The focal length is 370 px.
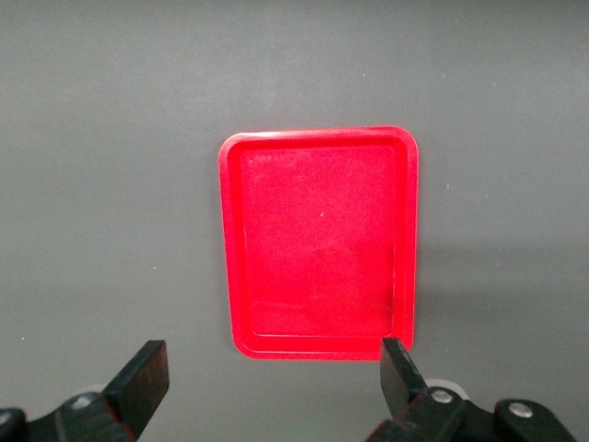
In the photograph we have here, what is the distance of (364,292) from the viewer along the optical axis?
0.539 m

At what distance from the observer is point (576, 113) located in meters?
0.464

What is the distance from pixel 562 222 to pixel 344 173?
0.305 metres

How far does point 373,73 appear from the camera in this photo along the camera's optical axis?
1.579 feet

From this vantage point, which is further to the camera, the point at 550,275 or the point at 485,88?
the point at 550,275

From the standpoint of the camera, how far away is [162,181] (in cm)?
53.8

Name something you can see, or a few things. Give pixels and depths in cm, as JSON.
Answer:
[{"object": "red tray", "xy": [231, 259], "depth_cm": 52.8}]

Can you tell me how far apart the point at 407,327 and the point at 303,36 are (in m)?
0.428

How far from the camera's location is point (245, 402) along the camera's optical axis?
597mm

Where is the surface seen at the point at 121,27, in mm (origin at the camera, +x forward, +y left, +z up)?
(502, 237, 266)

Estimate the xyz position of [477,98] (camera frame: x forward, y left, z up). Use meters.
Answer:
(0.473, -0.240, 0.161)

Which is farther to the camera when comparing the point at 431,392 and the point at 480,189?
the point at 480,189

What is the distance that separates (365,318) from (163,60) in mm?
470

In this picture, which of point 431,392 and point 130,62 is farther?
point 130,62

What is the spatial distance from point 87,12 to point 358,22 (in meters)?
0.368

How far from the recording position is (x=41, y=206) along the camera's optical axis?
0.565 m

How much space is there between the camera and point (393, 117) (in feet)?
1.603

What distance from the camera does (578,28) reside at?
0.446m
